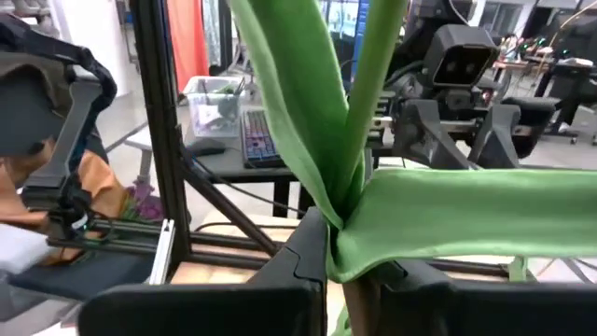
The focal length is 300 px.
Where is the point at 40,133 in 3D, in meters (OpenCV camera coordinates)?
(-0.771, -0.103, 0.870)

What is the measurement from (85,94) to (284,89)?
30.85 inches

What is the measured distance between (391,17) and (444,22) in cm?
30.0

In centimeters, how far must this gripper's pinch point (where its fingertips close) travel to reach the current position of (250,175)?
74.3

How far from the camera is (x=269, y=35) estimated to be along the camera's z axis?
0.085 meters

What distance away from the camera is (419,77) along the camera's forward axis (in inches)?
11.96

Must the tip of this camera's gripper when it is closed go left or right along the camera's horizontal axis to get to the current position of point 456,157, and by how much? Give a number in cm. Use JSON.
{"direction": "right", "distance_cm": 11.6}

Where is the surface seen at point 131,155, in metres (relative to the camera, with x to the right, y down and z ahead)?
(-1.515, -0.121, 2.623)

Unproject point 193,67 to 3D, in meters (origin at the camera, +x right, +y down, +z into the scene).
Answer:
(-1.478, -1.365, 4.022)

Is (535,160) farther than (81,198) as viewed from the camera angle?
Yes

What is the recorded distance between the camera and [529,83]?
13.230 feet

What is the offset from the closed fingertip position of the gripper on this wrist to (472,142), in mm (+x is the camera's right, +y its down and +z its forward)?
(157, -45, 187)

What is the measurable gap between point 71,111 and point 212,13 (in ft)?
14.567

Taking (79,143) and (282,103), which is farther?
(79,143)

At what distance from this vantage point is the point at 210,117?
3.216 ft

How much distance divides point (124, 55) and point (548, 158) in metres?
5.372

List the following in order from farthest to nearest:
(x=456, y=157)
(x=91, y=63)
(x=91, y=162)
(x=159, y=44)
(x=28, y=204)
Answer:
(x=91, y=162) > (x=91, y=63) > (x=28, y=204) > (x=159, y=44) > (x=456, y=157)

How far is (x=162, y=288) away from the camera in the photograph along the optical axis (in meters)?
0.035

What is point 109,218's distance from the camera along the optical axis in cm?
67.6

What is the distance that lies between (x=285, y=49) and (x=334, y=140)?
0.100ft

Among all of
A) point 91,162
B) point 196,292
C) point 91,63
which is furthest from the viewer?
point 91,162

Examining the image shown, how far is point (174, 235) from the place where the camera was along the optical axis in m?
0.591

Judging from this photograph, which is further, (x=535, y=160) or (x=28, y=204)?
(x=535, y=160)

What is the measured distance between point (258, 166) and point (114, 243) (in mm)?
391

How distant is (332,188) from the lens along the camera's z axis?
0.096 m

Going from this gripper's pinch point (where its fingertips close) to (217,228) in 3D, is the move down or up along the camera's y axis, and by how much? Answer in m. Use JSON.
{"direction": "down", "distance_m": 0.122}

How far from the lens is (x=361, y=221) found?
88 millimetres
